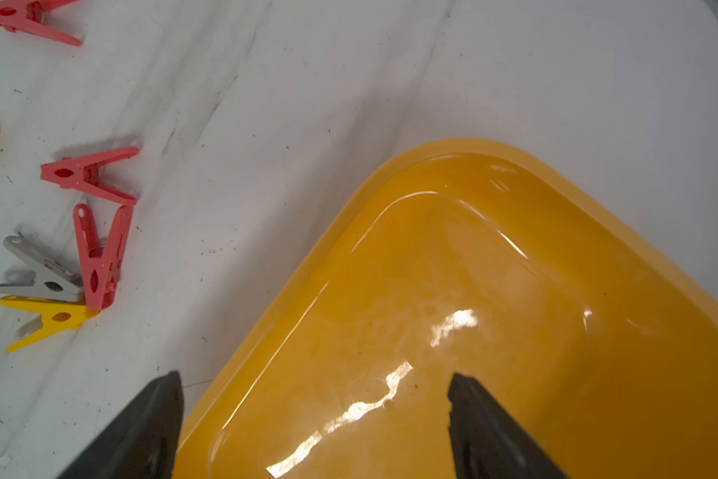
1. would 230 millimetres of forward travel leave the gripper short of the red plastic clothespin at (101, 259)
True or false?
False
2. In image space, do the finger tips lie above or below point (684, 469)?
Above
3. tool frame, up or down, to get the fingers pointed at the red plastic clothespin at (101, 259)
Down
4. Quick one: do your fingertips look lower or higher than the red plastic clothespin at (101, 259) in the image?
Lower
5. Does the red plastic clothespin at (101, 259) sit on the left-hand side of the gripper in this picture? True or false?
True
